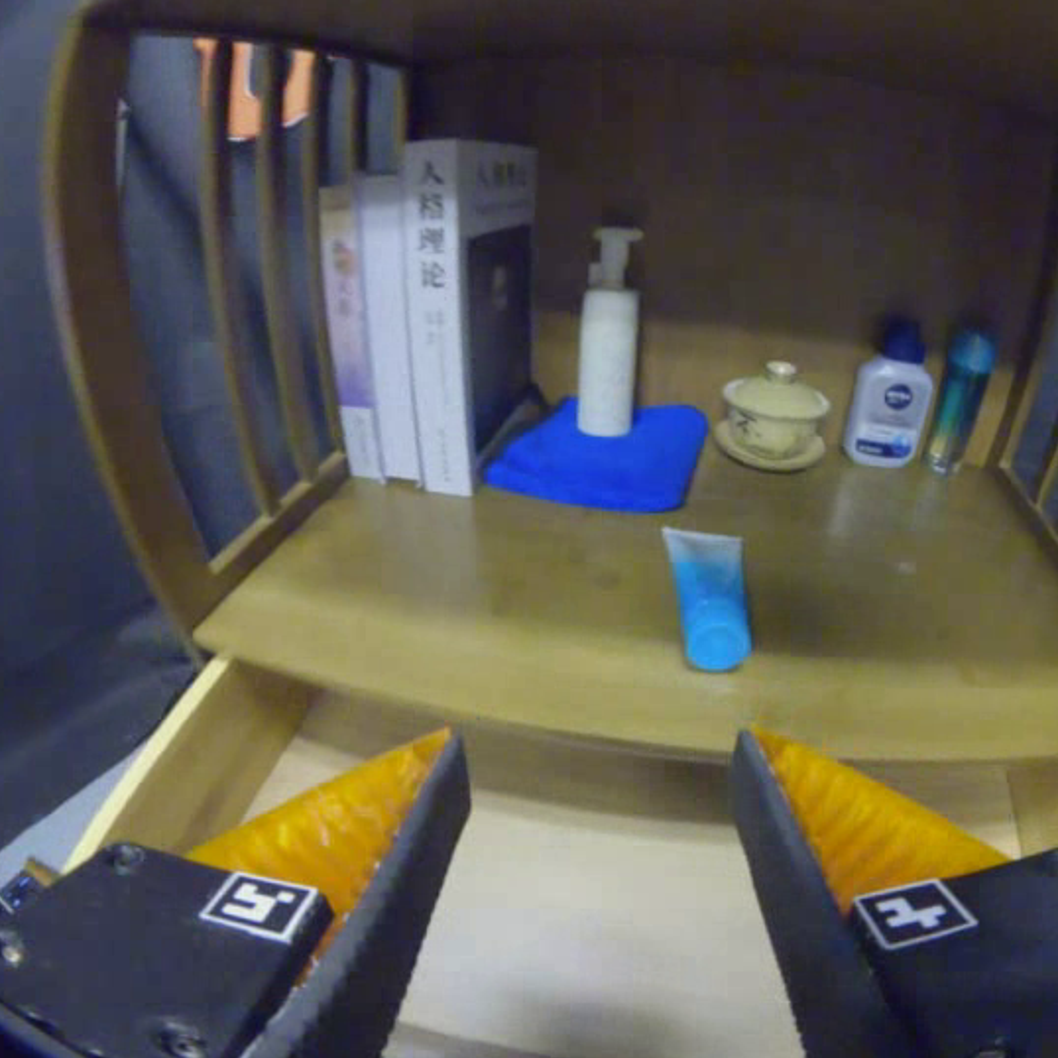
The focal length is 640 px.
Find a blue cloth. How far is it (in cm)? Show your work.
Position in the image: (624, 476)
Edges: (506, 448), (694, 461)
Size in pixels = √((694 − 506)² + (461 − 448)²) = 188 px
True size ≈ 13.6 cm
Depth = focal length × true size / size in pixels = 640 × 13.6 / 188 = 46.3 cm
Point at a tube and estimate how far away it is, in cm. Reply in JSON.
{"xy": [703, 549], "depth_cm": 37.1}
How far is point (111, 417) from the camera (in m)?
0.215
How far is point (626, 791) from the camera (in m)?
0.349
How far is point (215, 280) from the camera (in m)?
0.265
